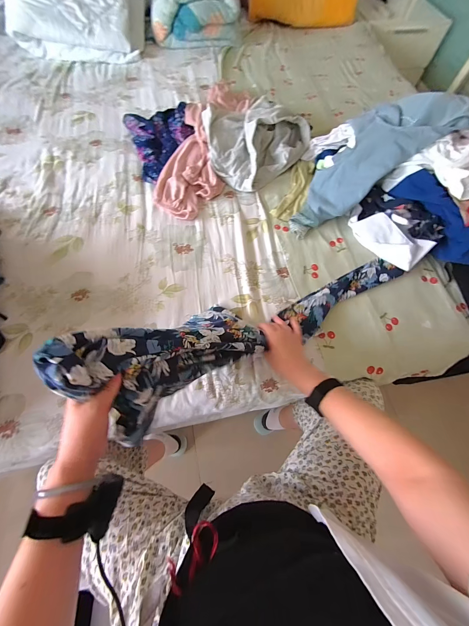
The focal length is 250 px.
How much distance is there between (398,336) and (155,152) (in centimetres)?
88.4

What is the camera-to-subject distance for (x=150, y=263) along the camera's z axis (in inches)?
26.63

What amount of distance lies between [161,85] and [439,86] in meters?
1.818

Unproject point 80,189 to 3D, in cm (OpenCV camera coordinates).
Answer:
(-47.0, -37.6, 78.0)

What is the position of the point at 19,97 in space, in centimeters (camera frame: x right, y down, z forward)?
(-78.8, -78.7, 94.3)

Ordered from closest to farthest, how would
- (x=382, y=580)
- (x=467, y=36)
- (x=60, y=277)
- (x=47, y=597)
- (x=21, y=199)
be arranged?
1. (x=382, y=580)
2. (x=47, y=597)
3. (x=60, y=277)
4. (x=21, y=199)
5. (x=467, y=36)

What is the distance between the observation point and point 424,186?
657 millimetres

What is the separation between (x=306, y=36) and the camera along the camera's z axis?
1.289m

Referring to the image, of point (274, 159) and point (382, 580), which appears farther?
point (274, 159)

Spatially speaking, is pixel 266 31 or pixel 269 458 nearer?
pixel 269 458

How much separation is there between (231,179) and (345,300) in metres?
0.506

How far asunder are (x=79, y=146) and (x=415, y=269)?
1.114 meters

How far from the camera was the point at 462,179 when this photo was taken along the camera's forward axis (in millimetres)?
611

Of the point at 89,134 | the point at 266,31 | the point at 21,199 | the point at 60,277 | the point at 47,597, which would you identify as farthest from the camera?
the point at 266,31

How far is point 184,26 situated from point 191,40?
0.045 m

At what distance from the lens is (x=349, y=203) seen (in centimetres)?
70.6

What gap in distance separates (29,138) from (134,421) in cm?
104.5

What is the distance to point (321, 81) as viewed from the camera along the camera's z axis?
1.126 meters

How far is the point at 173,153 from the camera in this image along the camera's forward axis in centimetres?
80.6

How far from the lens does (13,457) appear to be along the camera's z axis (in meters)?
0.488

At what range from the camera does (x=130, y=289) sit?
0.641 m

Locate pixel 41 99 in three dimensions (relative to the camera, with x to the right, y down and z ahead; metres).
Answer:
(-0.715, -0.790, 0.954)

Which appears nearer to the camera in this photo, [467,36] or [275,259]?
[275,259]
